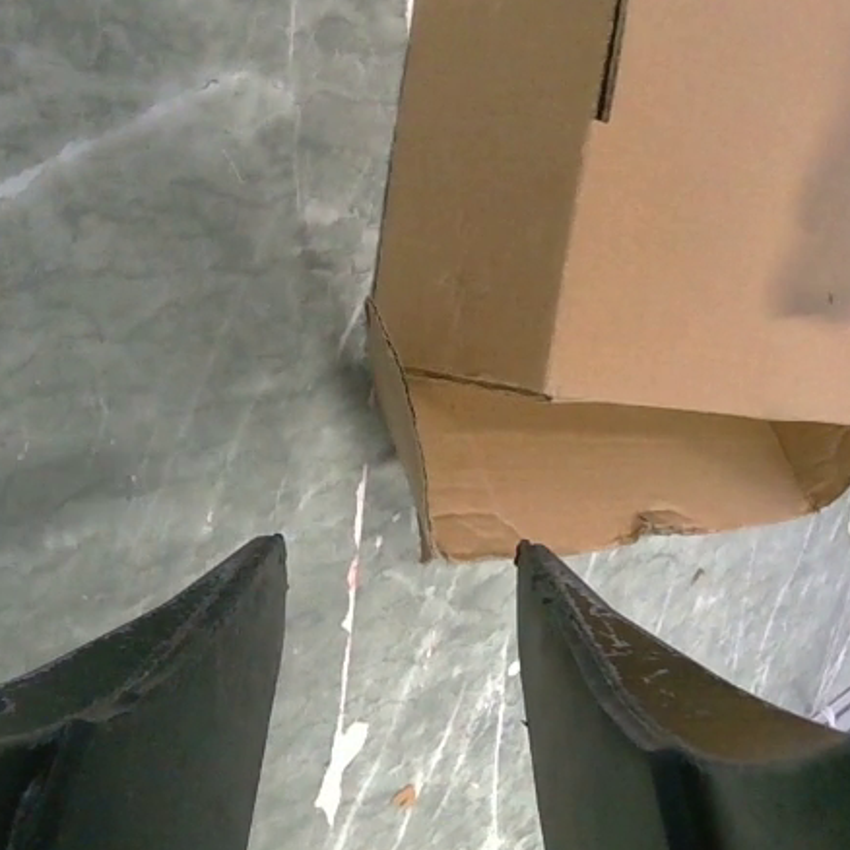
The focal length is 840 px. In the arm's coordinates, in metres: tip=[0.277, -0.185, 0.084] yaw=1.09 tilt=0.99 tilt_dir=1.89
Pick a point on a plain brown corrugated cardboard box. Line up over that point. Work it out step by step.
Plain brown corrugated cardboard box: pixel (674, 146)
Where the gripper would land: (184, 478)
Gap right in the picture ~ 0.094 m
Gap up in the picture ~ 0.079 m
Picture right, in the arm's axes = (cos(yaw), sin(yaw)) = (cos(1.09), sin(1.09)) = (0.462, 0.887)
Picture up, in the arm's axes = (-sin(yaw), cos(yaw)) = (-0.887, 0.462)
Move = gap right * picture right + gap up * picture up = 0.094 * (0.462, 0.887) + 0.079 * (-0.887, 0.462) = (-0.027, 0.120) m
Target = tip + move = (0.277, -0.185) + (-0.027, 0.120) = (0.250, -0.065) m
Length of the move = sqrt((-0.027)**2 + 0.120**2) = 0.123 m
Lined up already (within 0.02 m)? 0.123 >= 0.02, so no
